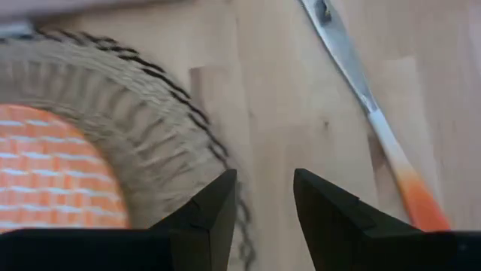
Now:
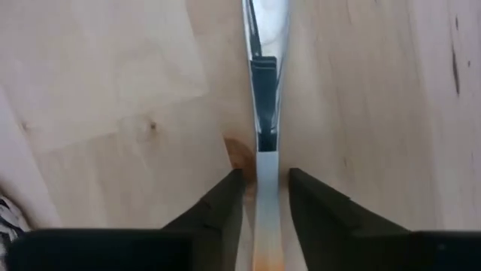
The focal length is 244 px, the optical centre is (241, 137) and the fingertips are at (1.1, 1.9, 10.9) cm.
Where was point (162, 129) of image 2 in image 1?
[331, 126]
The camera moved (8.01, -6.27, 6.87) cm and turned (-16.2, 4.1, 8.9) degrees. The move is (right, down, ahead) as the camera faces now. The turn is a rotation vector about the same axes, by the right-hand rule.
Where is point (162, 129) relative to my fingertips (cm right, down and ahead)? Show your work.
Same point in image 1: (331, 126)
Lens distortion: small
With the camera's turn undone = (331, 126) rotated by (16.2, -4.1, -8.9) degrees = (308, 42)
Shift in x = 308 − 162 = 146 px
Pixels from centre = 308 − 241 = 67 px
Depth = (focal length × move right − pixels from centre × move ahead) ÷ shift = (244 × 8.01 − 67 × 6.87) ÷ 146 = (1954.44 − 460.29) ÷ 146 = 1494.15 ÷ 146 = 10.2 cm
Right of the camera = (x − centre x) × depth ÷ focal length = (162 − 241) × 10.2 ÷ 244 = -3.3 cm
Down from the camera = (y − centre y) × depth ÷ focal length = (129 − 137) × 10.2 ÷ 244 = -0.3 cm
From the fingertips = (right, down, depth) − fingertips = (-3.3, -0.3, 10.2) − (1.1, 1.9, 10.9) = (-4.4, -2.2, -0.7) cm
Between the fingers? no
